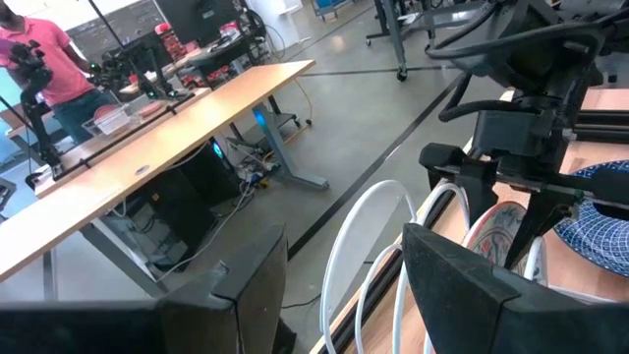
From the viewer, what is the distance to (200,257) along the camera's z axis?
2.124 metres

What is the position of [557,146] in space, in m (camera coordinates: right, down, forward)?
(0.190, -0.027, 0.249)

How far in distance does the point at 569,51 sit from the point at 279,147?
6.919 ft

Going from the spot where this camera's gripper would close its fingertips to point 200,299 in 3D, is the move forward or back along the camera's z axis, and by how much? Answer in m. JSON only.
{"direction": "back", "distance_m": 0.052}

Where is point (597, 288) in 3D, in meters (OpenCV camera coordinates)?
(0.324, 0.126, 0.364)

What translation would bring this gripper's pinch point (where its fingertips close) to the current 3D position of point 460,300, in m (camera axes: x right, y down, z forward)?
(0.022, 0.008, -0.039)

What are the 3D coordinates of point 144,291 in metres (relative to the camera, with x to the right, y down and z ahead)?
(-1.096, 0.710, 2.006)

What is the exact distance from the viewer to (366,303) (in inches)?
17.33

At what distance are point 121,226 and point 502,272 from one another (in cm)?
221.5

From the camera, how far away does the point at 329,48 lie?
15.889ft

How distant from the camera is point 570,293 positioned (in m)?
0.371

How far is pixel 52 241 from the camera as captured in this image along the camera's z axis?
49.42 inches

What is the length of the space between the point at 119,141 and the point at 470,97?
2467 millimetres

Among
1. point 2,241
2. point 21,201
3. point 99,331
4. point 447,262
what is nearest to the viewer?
point 99,331

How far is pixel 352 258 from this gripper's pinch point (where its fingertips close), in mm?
172

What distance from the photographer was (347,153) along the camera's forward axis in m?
2.432

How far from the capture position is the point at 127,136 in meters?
2.026

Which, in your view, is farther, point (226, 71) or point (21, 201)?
point (21, 201)

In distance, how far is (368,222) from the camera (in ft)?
0.948

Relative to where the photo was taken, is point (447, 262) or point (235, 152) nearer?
point (447, 262)

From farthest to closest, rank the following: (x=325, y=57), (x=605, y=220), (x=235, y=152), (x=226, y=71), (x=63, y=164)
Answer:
(x=325, y=57), (x=235, y=152), (x=226, y=71), (x=63, y=164), (x=605, y=220)

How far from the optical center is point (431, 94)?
264.9 centimetres

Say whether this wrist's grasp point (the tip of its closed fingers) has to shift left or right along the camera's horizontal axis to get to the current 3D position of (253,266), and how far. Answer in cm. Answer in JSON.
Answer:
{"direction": "left", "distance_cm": 2.5}

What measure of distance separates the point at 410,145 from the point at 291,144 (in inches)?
44.39

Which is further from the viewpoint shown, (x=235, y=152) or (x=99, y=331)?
(x=235, y=152)

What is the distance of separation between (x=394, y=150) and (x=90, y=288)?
2.386m

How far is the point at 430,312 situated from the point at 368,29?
522.9 centimetres
